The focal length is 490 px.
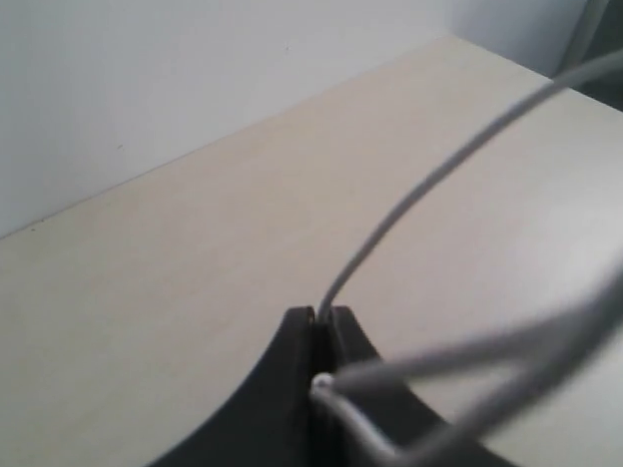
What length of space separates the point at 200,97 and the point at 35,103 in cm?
15.7

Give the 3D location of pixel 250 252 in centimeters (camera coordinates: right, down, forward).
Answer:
(-5.7, 1.8, 45.3)

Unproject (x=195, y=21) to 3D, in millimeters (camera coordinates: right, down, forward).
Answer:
(-107, -196, 449)

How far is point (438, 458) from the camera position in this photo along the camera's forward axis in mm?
61

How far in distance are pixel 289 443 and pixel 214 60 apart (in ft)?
1.575

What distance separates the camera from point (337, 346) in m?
0.095

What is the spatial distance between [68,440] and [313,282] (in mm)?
213

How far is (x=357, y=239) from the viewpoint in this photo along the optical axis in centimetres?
47.0

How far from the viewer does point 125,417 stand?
1.154ft

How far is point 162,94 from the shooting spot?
47.4 cm

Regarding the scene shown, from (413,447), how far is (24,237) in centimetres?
48.1

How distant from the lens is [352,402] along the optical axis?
0.077 m

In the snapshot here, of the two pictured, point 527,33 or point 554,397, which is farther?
point 527,33

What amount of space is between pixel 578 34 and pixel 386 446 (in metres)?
1.322

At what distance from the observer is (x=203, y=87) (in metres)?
0.502

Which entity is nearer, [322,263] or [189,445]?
[189,445]

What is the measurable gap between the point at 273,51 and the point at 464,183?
25.5cm

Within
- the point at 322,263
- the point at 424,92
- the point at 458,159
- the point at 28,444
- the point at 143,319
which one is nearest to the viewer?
the point at 28,444

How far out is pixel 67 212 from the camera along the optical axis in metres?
0.481

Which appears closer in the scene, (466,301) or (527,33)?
(466,301)

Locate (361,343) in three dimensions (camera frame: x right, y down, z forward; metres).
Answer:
(0.010, 0.021, 0.096)

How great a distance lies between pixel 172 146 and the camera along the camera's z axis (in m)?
0.521

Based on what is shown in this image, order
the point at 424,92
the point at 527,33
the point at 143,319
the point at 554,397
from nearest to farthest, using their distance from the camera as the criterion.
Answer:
1. the point at 554,397
2. the point at 143,319
3. the point at 424,92
4. the point at 527,33
